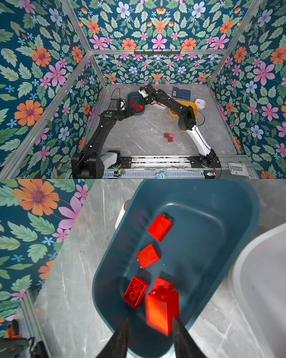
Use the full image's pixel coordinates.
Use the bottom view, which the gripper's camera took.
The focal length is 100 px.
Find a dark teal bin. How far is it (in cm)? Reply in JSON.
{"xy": [232, 225], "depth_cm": 13.9}
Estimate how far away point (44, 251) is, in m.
0.377
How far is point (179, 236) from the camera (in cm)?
18.9
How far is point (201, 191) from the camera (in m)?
0.147
